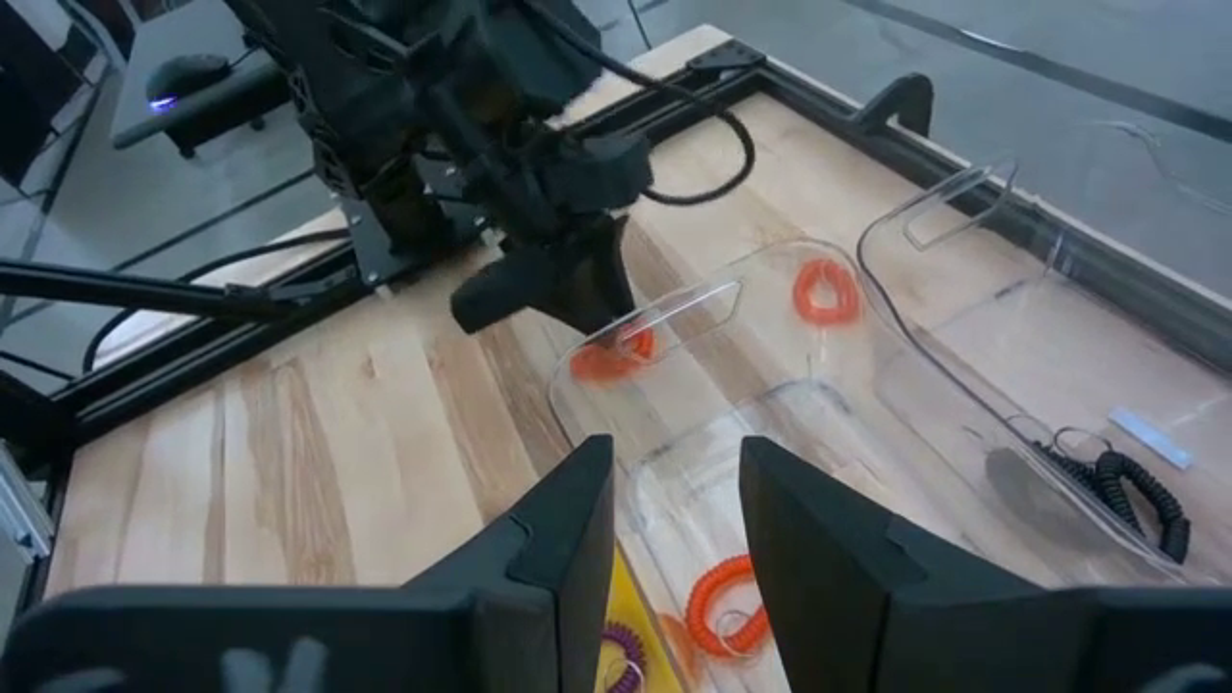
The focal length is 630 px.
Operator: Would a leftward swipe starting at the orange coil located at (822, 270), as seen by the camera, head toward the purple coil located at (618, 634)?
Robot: Yes.
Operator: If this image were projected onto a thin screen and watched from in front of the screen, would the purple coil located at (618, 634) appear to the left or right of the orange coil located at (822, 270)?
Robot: Left.
